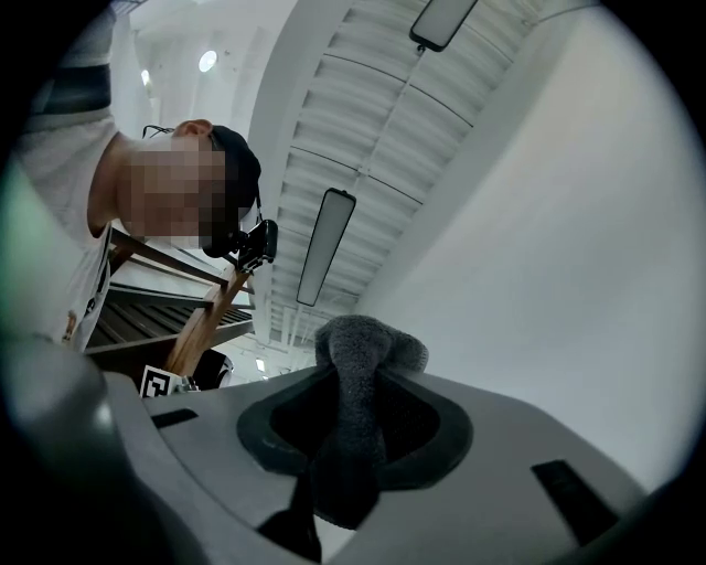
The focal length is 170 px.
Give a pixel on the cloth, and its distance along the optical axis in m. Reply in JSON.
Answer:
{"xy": [355, 408], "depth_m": 0.092}

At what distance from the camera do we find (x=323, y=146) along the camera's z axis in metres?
1.049

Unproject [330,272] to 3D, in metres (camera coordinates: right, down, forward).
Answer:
(-0.293, -0.126, 1.916)

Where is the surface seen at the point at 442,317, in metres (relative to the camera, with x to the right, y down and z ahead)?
(0.394, 0.155, 0.688)

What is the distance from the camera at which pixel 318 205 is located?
1.395 metres

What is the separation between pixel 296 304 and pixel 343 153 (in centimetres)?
176.1

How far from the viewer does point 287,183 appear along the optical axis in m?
1.266

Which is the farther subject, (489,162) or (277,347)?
(277,347)

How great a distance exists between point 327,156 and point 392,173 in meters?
0.528

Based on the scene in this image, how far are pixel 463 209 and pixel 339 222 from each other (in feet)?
2.515

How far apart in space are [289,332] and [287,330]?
81mm

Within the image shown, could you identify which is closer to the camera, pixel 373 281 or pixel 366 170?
pixel 366 170

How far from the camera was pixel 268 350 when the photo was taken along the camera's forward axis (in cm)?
344.9

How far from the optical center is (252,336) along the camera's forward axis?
3064 millimetres

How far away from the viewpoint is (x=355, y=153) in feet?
3.525

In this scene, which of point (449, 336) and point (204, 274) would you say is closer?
point (449, 336)

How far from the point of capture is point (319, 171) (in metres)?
1.188

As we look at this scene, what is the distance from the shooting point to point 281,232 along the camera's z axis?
5.284 feet
